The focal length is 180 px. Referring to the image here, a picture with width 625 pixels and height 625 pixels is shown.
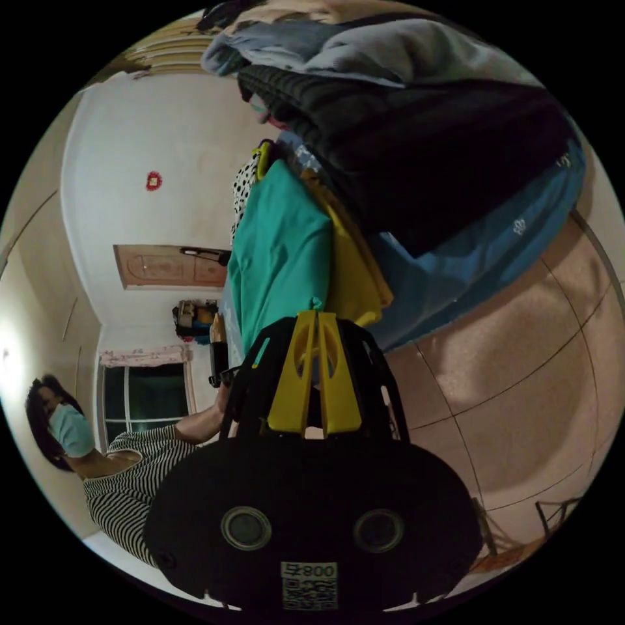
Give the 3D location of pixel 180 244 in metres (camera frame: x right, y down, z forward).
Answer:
(-2.670, -1.480, 2.858)

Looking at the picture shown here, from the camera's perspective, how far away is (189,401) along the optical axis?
384.0cm

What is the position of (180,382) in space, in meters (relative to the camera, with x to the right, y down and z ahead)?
(-3.714, 1.721, 4.054)

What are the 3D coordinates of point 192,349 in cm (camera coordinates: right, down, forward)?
(-351.5, 86.3, 451.7)

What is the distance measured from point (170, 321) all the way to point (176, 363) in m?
1.23

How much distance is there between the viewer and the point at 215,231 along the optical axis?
2.96 meters

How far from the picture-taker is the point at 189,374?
4.14 meters

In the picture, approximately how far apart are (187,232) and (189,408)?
4143 millimetres

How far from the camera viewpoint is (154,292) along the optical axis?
3477mm

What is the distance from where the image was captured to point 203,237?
2976 millimetres

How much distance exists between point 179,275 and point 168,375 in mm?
2787

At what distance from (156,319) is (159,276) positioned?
1.59m

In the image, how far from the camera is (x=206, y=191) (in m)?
2.23

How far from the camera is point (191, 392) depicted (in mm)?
3942

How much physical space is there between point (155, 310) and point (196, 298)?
1294 mm

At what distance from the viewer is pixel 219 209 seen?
8.539 feet

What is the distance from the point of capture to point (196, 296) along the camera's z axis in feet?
13.85
